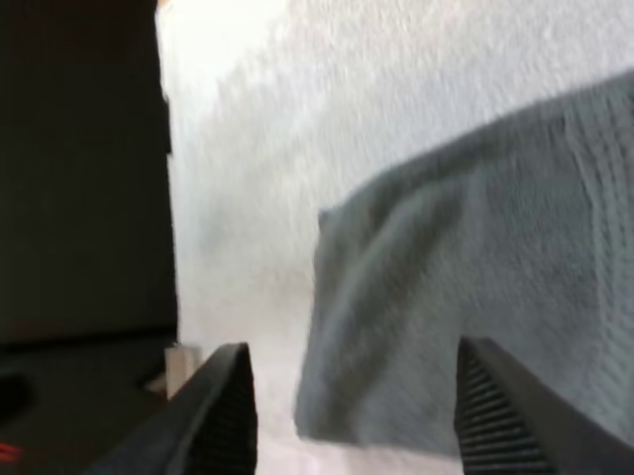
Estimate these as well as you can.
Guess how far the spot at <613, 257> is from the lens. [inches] 9.4 inches
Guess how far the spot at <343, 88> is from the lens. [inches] 16.1 inches
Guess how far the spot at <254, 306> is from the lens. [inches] 20.9 inches
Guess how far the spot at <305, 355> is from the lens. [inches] 17.3 inches
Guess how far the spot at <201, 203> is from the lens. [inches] 25.4 inches
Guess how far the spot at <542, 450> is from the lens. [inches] 3.2 inches
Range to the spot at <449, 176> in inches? 12.3 inches
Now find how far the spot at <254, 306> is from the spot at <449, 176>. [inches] 10.5 inches
